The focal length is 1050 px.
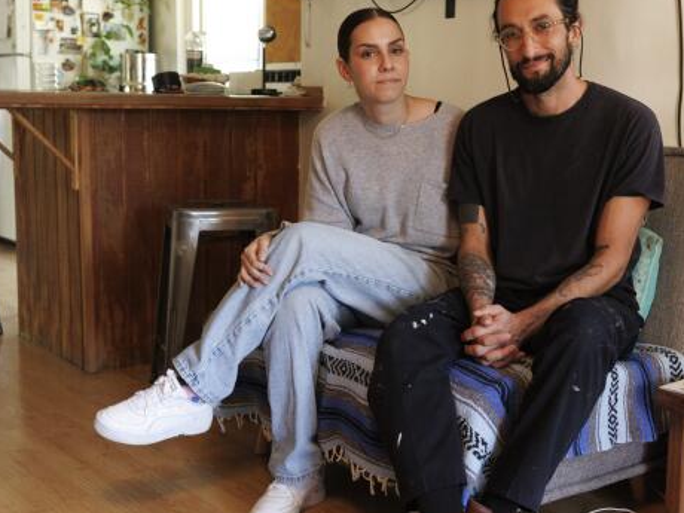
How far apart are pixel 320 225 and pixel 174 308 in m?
0.99

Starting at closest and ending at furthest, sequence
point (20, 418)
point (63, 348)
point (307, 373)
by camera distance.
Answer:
point (307, 373), point (20, 418), point (63, 348)

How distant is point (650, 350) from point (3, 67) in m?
4.47

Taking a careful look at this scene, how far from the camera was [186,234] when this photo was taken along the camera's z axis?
3260mm

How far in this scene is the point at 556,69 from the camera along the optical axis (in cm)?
229

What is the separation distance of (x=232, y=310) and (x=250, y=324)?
6cm

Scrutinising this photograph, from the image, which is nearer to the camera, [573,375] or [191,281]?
[573,375]

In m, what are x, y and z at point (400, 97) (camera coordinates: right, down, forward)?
(0.15, -0.40, 2.62)

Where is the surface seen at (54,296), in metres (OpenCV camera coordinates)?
(-1.01, 0.14, 3.83)

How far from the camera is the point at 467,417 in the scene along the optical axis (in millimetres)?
2027

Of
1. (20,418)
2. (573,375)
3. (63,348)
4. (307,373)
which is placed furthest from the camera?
(63,348)

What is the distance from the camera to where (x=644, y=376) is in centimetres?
222

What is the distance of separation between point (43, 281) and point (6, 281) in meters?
1.51

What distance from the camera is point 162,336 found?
335 cm

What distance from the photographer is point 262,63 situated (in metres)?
4.87

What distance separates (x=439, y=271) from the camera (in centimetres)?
251

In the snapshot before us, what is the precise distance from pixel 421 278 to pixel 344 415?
1.25 feet

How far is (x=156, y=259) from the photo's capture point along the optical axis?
12.1 feet

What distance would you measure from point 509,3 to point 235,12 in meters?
3.07

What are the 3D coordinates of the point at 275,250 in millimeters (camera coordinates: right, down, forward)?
(-147, -13, 2387)

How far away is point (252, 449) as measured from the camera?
2.86 m

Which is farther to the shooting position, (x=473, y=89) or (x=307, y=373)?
(x=473, y=89)

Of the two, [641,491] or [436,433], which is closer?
[436,433]
